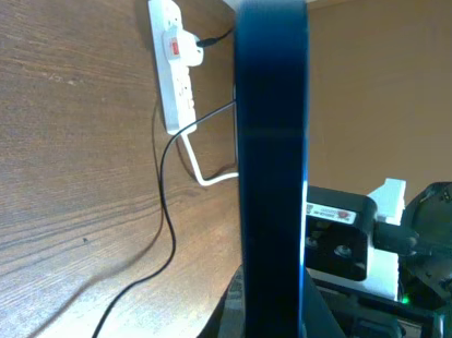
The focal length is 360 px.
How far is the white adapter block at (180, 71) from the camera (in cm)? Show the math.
Actual size ≈ 18.9 cm
Edge pixels: (171, 0), (188, 123)
Apparent size = √((188 − 171)² + (123 − 0)²) = 124 px
Depth = focal length × actual size ÷ apparent size = 360 × 18.9 ÷ 124 = 54.9 cm
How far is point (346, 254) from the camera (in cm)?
17.8
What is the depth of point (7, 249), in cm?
28.8
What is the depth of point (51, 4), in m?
0.36
